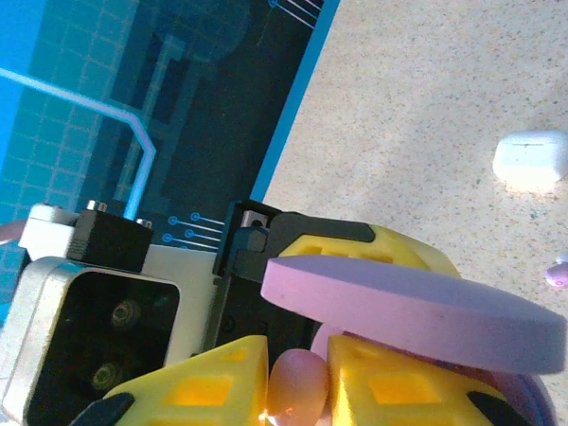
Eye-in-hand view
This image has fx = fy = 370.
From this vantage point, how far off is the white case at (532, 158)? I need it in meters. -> 0.306
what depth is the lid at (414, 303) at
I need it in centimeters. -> 5.8
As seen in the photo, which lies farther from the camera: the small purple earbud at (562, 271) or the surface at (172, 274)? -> small purple earbud at (562, 271)
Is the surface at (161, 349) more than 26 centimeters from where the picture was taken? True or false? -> false
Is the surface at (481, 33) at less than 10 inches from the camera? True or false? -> false
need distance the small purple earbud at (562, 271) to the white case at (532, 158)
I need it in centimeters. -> 9.6
